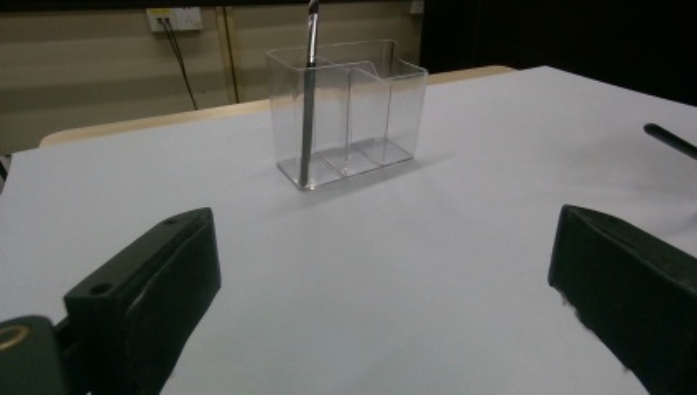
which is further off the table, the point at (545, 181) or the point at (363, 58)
The point at (363, 58)
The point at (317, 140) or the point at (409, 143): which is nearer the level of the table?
The point at (409, 143)
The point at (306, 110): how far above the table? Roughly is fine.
Approximately 71 mm
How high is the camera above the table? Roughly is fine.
Approximately 167 mm
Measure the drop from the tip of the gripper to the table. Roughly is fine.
Approximately 98 mm
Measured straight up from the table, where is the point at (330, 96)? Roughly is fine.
Approximately 79 mm
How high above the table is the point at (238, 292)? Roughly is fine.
Approximately 0 mm
